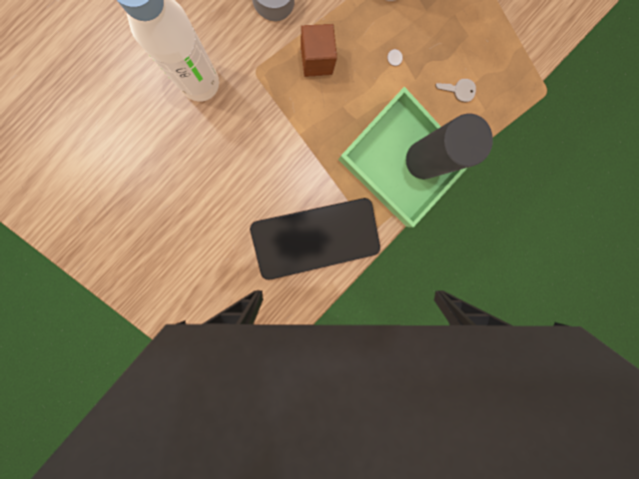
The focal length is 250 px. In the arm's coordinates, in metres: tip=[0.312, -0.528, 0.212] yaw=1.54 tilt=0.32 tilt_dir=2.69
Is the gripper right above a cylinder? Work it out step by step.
Cylinder: pixel (450, 148)
Going straight down, the gripper lands at: (314, 247)
Error right in the image ≈ 0.124 m
Error up in the image ≈ 0.102 m
Image right, in the arm's axes = (cos(yaw), sin(yaw)) = (cos(1.54), sin(1.54)) = (0.031, 1.000)
Image up, in the arm's axes = (-sin(yaw), cos(yaw)) = (-1.000, 0.031)
Move = error right · image right + error up · image up = 0.124 · (0.031, 1.000) + 0.102 · (-1.000, 0.031) = (-0.098, 0.127) m
Target = tip + move = (0.312, -0.528) + (-0.098, 0.127) = (0.214, -0.401) m
Distance to move = √((-0.098)² + 0.127²) = 0.160 m
Lined up (within 0.02 m)? 0.160 ≥ 0.02, so no
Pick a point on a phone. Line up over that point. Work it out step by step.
Phone: pixel (315, 239)
Going straight down, the gripper lands at: (314, 247)
Error right in the image ≈ 0.002 m
Error up in the image ≈ 0.010 m
Image right, in the arm's axes = (cos(yaw), sin(yaw)) = (cos(1.54), sin(1.54)) = (0.031, 1.000)
Image up, in the arm's axes = (-sin(yaw), cos(yaw)) = (-1.000, 0.031)
Move = error right · image right + error up · image up = 0.002 · (0.031, 1.000) + 0.010 · (-1.000, 0.031) = (-0.010, 0.002) m
Target = tip + move = (0.312, -0.528) + (-0.010, 0.002) = (0.302, -0.526) m
Distance to move = √((-0.010)² + 0.002²) = 0.010 m
Lined up to begin with (within 0.02 m)? 0.010 < 0.02, so yes
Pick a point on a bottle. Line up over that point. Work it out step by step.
Bottle: pixel (173, 45)
Going straight down, the gripper lands at: (314, 247)
Error right in the image ≈ -0.120 m
Error up in the image ≈ 0.176 m
Image right, in the arm's axes = (cos(yaw), sin(yaw)) = (cos(1.54), sin(1.54)) = (0.031, 1.000)
Image up, in the arm's axes = (-sin(yaw), cos(yaw)) = (-1.000, 0.031)
Move = error right · image right + error up · image up = -0.120 · (0.031, 1.000) + 0.176 · (-1.000, 0.031) = (-0.180, -0.115) m
Target = tip + move = (0.312, -0.528) + (-0.180, -0.115) = (0.132, -0.643) m
Distance to move = √((-0.180)² + (-0.115)²) = 0.214 m
Lined up to begin with (within 0.02 m)? 0.214 ≥ 0.02, so no
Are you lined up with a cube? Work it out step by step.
Cube: pixel (318, 49)
Going straight down, the gripper lands at: (314, 247)
Error right in the image ≈ 0.003 m
Error up in the image ≈ 0.214 m
Image right, in the arm's axes = (cos(yaw), sin(yaw)) = (cos(1.54), sin(1.54)) = (0.031, 1.000)
Image up, in the arm's axes = (-sin(yaw), cos(yaw)) = (-1.000, 0.031)
Move = error right · image right + error up · image up = 0.003 · (0.031, 1.000) + 0.214 · (-1.000, 0.031) = (-0.214, 0.010) m
Target = tip + move = (0.312, -0.528) + (-0.214, 0.010) = (0.098, -0.518) m
Distance to move = √((-0.214)² + 0.010²) = 0.214 m
Lined up (within 0.02 m)? 0.214 ≥ 0.02, so no
